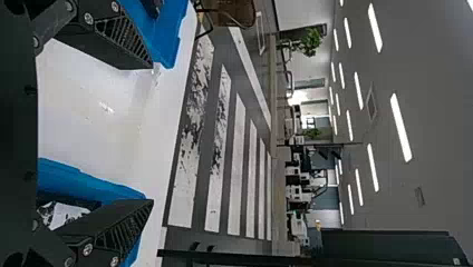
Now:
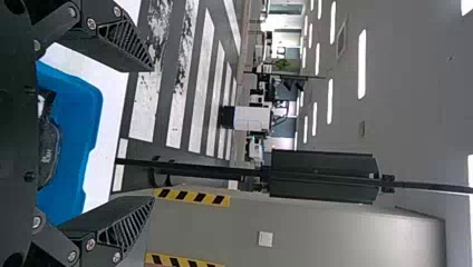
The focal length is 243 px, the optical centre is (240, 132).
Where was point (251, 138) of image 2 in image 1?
[292, 213]
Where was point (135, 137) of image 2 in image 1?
[174, 224]
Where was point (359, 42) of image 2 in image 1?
[392, 105]
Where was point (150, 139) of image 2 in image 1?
[188, 225]
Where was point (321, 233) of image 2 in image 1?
out of view
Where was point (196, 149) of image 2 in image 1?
[236, 231]
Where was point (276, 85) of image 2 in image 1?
[310, 155]
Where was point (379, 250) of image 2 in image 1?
out of view
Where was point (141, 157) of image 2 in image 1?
[179, 246]
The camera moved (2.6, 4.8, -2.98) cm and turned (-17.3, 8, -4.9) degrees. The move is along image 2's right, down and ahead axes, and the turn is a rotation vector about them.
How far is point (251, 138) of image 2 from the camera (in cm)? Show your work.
Same point in image 1: (292, 213)
Lens distortion: small
Without the rotation = (292, 213) rotated by (17.3, -8, 4.9) degrees = (252, 138)
Shift in x = 252 - 251 = 1 px, too small to triangulate
Depth ~ 976.7 cm
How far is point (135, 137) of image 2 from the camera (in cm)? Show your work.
Same point in image 1: (174, 224)
Lens distortion: small
Without the rotation = (174, 224) rotated by (17.3, -8, 4.9) degrees = (137, 142)
Shift in y = 142 - 137 = 5 px, too small to triangulate
Depth ~ 209.6 cm
